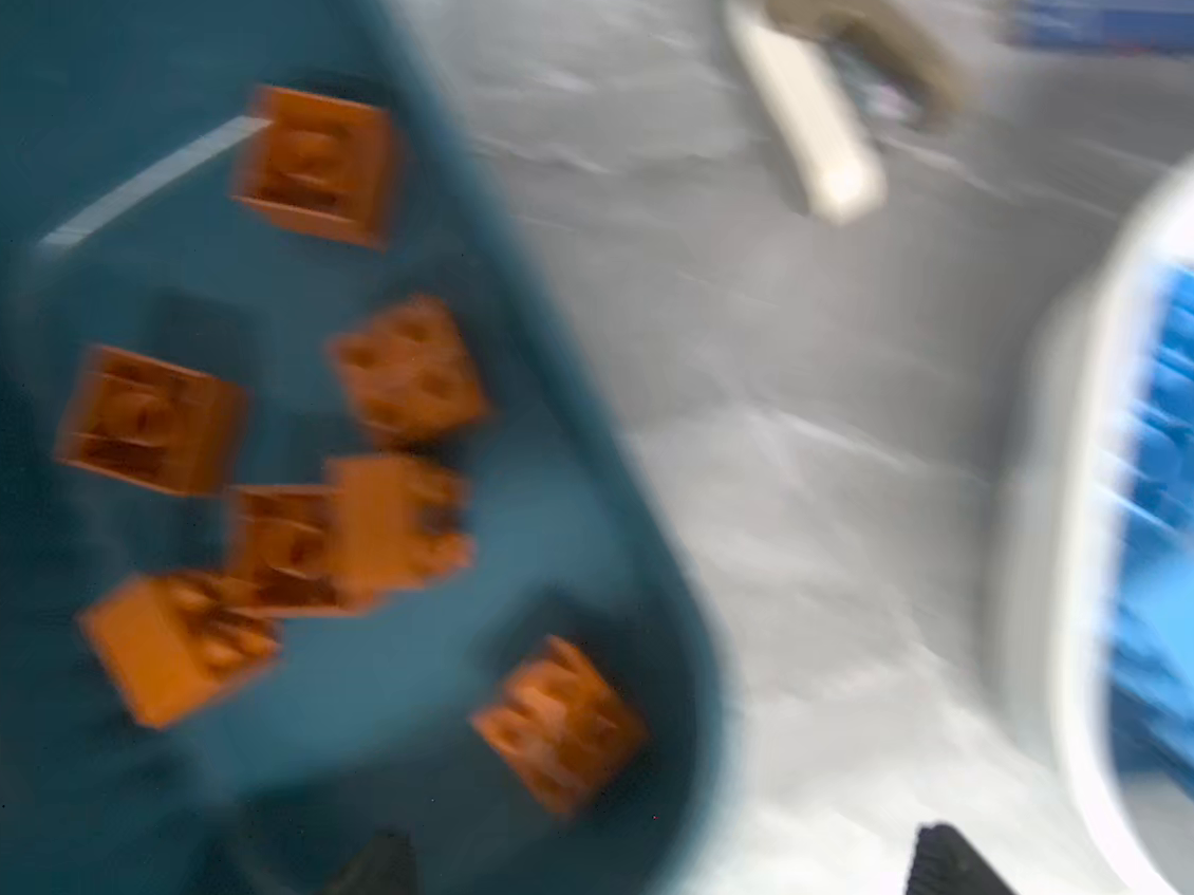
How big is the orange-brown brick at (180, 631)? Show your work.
Actual size ≈ 3.4 cm
Edge pixels: (149, 577), (218, 698)
Size in pixels = √((218 − 149)² + (698 − 577)²) = 139 px
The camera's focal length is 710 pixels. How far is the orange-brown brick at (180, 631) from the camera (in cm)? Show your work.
Distance = focal length × actual size / size in pixels = 710 × 3.4 / 139 = 17.4 cm
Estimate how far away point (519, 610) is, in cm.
20.5
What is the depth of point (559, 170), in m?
0.219
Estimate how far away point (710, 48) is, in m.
0.220
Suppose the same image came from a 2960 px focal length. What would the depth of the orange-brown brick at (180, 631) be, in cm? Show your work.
Distance = focal length × actual size / size in pixels = 2960 × 3.4 / 139 = 72.4 cm
